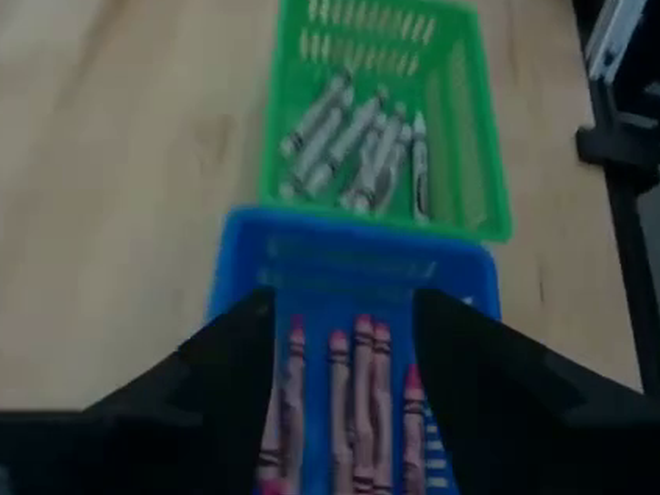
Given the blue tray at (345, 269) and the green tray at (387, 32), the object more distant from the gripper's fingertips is the green tray.
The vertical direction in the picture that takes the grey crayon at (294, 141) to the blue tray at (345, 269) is down.
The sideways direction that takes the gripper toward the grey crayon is left.
